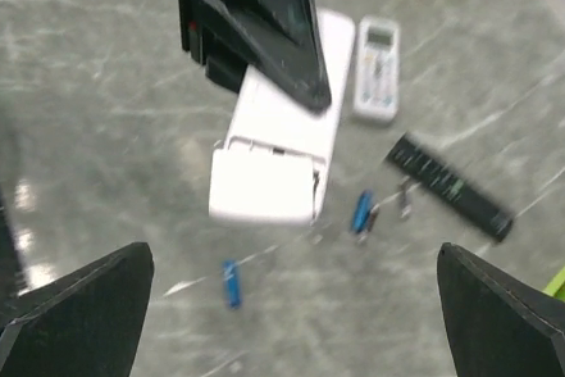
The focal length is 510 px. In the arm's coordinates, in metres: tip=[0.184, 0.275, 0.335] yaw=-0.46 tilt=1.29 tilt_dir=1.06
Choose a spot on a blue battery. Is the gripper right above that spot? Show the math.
Blue battery: at (231, 269)
Where the gripper would land: (249, 360)
Offset right in the image ~ -0.021 m
Offset up in the image ~ 0.079 m
Image right, in the arm's axes = (cos(yaw), sin(yaw)) = (cos(-0.46), sin(-0.46)) = (0.896, -0.444)
Image up, in the arm's axes = (-sin(yaw), cos(yaw)) = (0.444, 0.896)
Move = offset right * image right + offset up * image up = -0.021 * (0.896, -0.444) + 0.079 * (0.444, 0.896) = (0.016, 0.080) m
Target = tip + move = (0.184, 0.275) + (0.016, 0.080) = (0.200, 0.355) m
Distance to move = sqrt(0.016**2 + 0.080**2) = 0.082 m
Lined up (within 0.02 m)? 0.082 >= 0.02, so no
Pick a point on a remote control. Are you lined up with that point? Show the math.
Remote control: at (373, 103)
Where the gripper would land: (249, 360)
Offset right in the image ~ 0.119 m
Offset up in the image ~ 0.267 m
Image right, in the arm's axes = (cos(yaw), sin(yaw)) = (cos(-0.46), sin(-0.46)) = (0.896, -0.444)
Image up, in the arm's axes = (-sin(yaw), cos(yaw)) = (0.444, 0.896)
Move = offset right * image right + offset up * image up = 0.119 * (0.896, -0.444) + 0.267 * (0.444, 0.896) = (0.225, 0.186) m
Target = tip + move = (0.184, 0.275) + (0.225, 0.186) = (0.409, 0.461) m
Distance to move = sqrt(0.225**2 + 0.186**2) = 0.292 m
Lined up (within 0.02 m)? 0.292 >= 0.02, so no
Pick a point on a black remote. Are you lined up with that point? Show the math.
Black remote: at (422, 164)
Where the gripper would land: (249, 360)
Offset right in the image ~ 0.173 m
Offset up in the image ~ 0.203 m
Image right, in the arm's axes = (cos(yaw), sin(yaw)) = (cos(-0.46), sin(-0.46)) = (0.896, -0.444)
Image up, in the arm's axes = (-sin(yaw), cos(yaw)) = (0.444, 0.896)
Move = offset right * image right + offset up * image up = 0.173 * (0.896, -0.444) + 0.203 * (0.444, 0.896) = (0.245, 0.105) m
Target = tip + move = (0.184, 0.275) + (0.245, 0.105) = (0.429, 0.380) m
Distance to move = sqrt(0.245**2 + 0.105**2) = 0.267 m
Lined up (within 0.02 m)? 0.267 >= 0.02, so no
